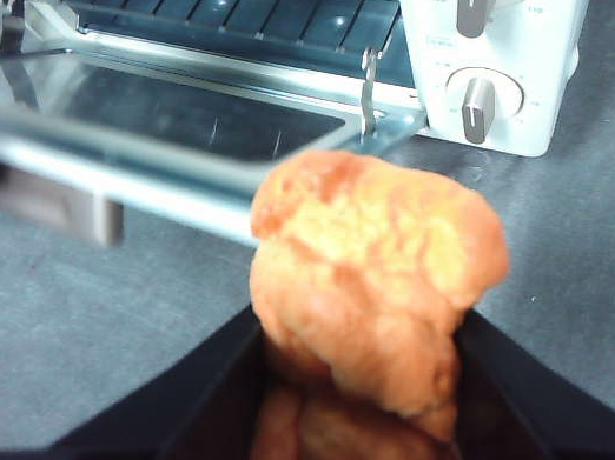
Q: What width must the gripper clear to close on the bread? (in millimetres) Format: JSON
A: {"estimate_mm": 37}
